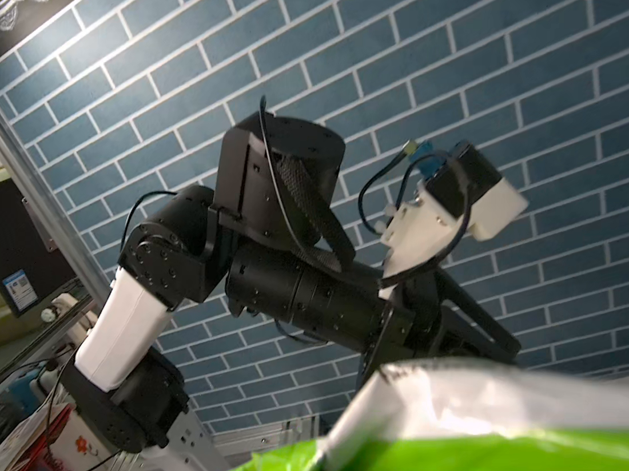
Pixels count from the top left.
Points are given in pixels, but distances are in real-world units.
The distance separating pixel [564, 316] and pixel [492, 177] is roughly 57.7 centimetres.
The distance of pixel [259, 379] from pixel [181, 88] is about 54.8 centimetres.
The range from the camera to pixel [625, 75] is 58.1 centimetres.
